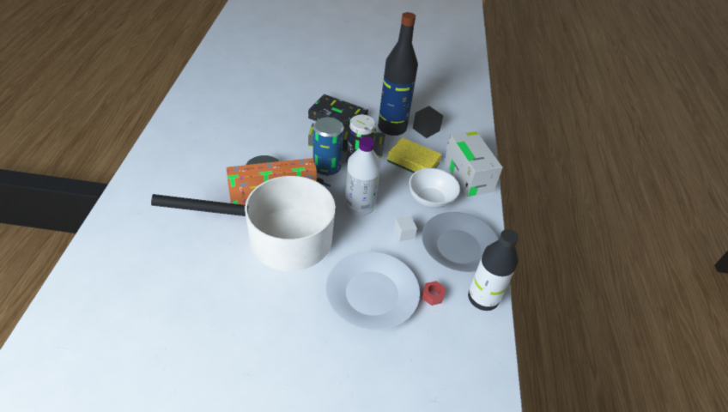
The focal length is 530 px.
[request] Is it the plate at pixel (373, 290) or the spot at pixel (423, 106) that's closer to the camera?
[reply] the plate at pixel (373, 290)
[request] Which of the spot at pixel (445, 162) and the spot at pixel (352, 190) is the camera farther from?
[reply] the spot at pixel (445, 162)
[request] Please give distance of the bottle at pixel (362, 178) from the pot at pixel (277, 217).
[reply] 20.1 cm
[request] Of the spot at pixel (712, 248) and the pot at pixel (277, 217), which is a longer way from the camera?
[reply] the spot at pixel (712, 248)
